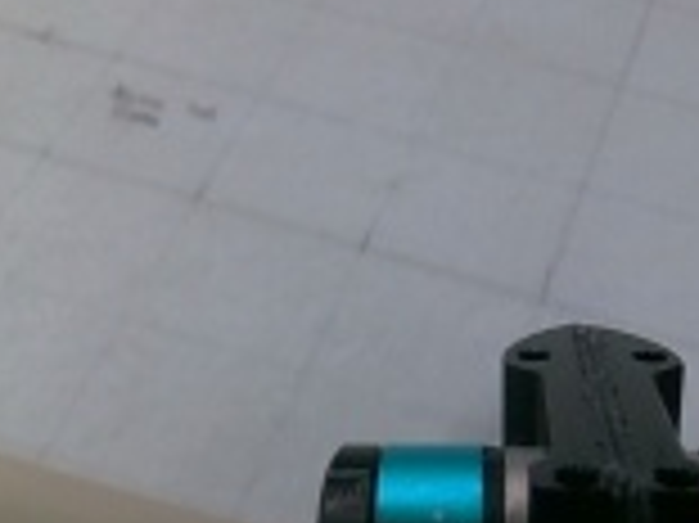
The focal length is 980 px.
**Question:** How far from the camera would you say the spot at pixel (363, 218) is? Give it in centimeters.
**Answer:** 13.1

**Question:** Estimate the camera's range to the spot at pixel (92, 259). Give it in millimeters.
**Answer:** 131

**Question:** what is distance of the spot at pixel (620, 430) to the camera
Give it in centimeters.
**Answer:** 7.4

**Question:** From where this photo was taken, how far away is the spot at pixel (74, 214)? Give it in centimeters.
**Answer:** 13.5

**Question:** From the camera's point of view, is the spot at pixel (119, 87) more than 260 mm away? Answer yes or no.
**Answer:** no

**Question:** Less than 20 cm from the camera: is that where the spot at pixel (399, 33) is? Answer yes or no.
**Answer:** yes

